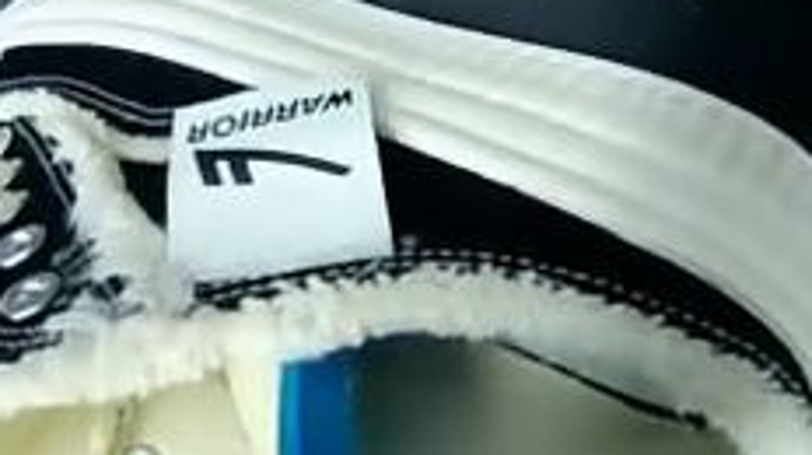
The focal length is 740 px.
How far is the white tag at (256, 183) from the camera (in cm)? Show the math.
True size: about 3.3 cm
Endpoints: (171, 196), (379, 165)
Apparent size = sqrt((379 - 171)^2 + (196 - 165)^2) = 210 px
Depth = focal length * true size / apparent size = 740 * 3.3 / 210 = 11.6 cm
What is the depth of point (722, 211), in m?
0.089
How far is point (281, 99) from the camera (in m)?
0.119
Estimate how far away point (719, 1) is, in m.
0.097
